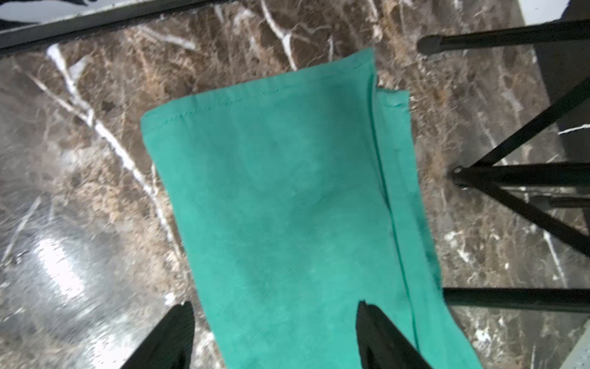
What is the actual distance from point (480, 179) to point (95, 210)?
329 millimetres

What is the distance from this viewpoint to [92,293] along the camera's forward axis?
6.65 inches

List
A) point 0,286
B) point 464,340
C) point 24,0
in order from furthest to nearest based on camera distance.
point 464,340
point 24,0
point 0,286

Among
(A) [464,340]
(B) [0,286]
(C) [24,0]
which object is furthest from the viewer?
(A) [464,340]

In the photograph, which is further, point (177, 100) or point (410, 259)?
point (410, 259)

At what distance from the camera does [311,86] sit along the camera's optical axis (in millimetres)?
226

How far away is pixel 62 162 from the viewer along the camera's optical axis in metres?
0.164

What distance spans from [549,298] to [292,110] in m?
0.212

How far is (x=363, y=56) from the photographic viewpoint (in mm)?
246

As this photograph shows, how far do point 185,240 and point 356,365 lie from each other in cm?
17.4

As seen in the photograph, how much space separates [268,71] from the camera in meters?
0.218

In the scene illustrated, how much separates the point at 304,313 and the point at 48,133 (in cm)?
22.7

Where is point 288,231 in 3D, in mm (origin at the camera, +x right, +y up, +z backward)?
(-6, -37, -212)

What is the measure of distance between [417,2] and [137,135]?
318 millimetres

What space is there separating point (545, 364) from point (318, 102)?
0.428m

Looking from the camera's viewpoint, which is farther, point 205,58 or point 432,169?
point 432,169

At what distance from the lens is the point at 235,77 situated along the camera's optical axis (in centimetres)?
20.7

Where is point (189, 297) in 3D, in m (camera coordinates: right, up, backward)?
(-0.082, -0.081, -0.191)

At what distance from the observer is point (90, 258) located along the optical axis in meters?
0.169

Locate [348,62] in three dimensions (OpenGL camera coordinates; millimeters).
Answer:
(51, 111, -241)

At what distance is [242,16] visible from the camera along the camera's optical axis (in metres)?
0.210

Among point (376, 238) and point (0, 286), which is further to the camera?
point (376, 238)

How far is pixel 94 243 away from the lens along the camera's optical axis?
0.170 meters
